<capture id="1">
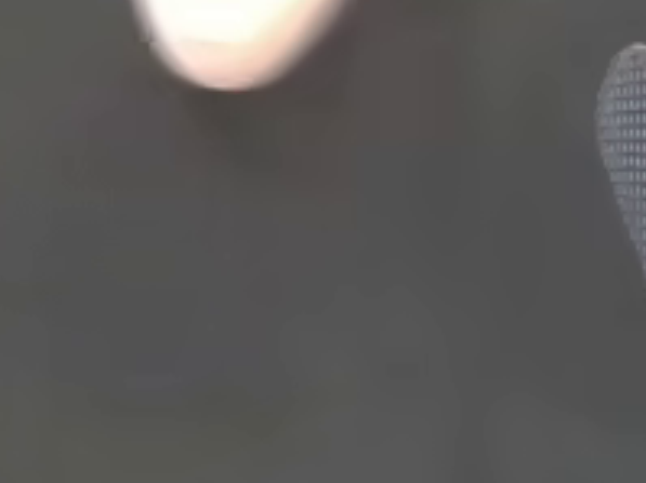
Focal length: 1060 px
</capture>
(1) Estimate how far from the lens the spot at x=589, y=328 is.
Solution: about 15.7 inches
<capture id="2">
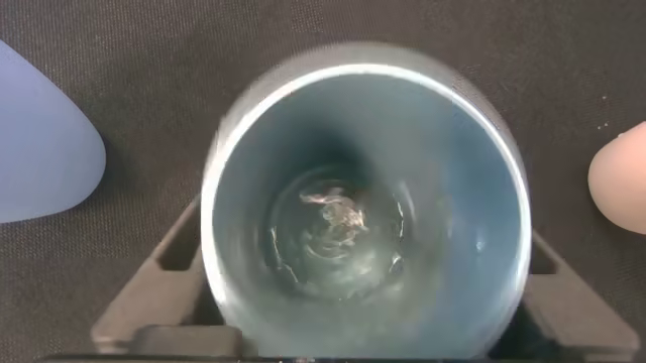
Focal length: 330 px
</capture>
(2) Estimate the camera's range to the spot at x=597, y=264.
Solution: about 7.1 inches
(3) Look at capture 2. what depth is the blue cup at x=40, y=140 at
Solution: about 4.6 inches
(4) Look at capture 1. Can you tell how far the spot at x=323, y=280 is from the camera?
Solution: about 15.2 inches
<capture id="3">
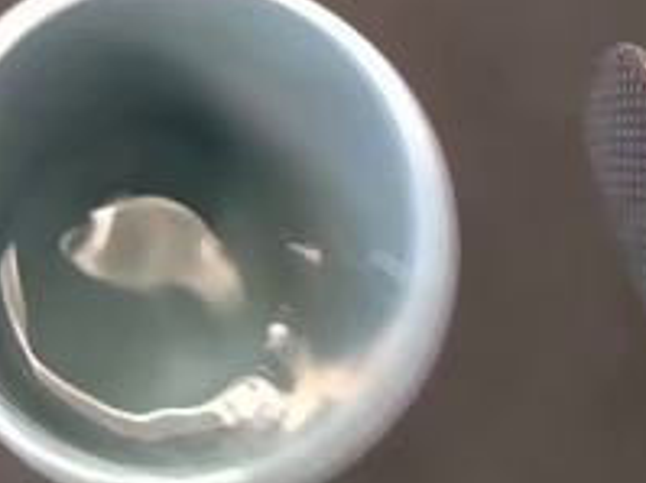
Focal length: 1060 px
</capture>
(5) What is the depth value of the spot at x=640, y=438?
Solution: about 10.2 inches
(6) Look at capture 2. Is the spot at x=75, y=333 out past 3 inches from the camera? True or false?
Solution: true
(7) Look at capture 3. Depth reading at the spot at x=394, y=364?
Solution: about 5.7 inches
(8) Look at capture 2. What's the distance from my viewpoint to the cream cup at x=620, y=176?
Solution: about 6.3 inches
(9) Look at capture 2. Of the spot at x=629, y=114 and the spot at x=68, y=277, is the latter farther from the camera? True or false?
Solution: false
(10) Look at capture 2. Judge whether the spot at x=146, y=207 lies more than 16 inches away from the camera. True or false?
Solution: false
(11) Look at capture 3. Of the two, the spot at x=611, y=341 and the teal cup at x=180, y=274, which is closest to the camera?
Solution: the teal cup at x=180, y=274
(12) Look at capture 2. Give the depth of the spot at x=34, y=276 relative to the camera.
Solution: about 6.1 inches
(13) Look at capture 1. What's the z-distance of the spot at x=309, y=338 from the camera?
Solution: about 14.9 inches
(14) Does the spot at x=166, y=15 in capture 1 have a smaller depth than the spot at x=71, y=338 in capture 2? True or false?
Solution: false
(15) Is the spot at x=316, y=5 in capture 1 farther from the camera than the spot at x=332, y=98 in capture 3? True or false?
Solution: true
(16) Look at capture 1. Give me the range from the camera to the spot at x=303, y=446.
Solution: about 14.4 inches
